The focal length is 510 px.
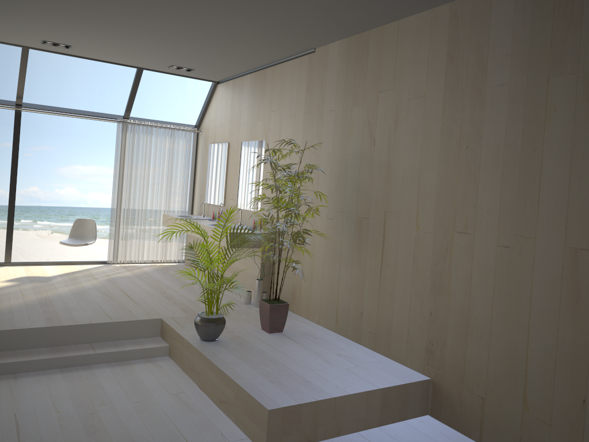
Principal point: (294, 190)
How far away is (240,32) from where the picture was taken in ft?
16.1

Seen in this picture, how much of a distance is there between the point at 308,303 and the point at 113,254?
3542 mm

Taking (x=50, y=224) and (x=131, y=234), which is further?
(x=50, y=224)

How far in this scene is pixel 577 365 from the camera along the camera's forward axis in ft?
9.26

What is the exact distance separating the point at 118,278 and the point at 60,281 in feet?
2.24

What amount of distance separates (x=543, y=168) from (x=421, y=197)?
1.00 m

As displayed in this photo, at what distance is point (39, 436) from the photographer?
9.85 ft

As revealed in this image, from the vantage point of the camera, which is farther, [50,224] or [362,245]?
[50,224]

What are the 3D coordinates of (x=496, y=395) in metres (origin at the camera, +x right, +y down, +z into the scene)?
(1.28, 1.31, 3.24)

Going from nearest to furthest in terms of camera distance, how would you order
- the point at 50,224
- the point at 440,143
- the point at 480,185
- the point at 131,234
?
the point at 480,185
the point at 440,143
the point at 131,234
the point at 50,224

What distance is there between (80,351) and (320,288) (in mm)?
2179

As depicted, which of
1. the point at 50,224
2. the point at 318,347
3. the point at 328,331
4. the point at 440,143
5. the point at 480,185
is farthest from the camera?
the point at 50,224

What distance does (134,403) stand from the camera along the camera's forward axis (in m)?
3.53

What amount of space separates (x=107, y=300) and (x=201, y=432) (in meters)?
2.52

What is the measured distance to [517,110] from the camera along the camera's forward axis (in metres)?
3.23

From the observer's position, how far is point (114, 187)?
7.26 metres

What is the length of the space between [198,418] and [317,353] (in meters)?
1.09

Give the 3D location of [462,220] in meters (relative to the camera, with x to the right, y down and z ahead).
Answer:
(1.17, 0.21, 3.54)

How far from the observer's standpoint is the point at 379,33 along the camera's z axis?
4.42 metres

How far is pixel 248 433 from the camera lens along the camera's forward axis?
3.18m

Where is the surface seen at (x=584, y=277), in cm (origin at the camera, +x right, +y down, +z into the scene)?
(160, 48, 282)

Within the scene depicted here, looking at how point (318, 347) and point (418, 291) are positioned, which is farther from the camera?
point (318, 347)

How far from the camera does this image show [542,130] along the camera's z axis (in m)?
3.08
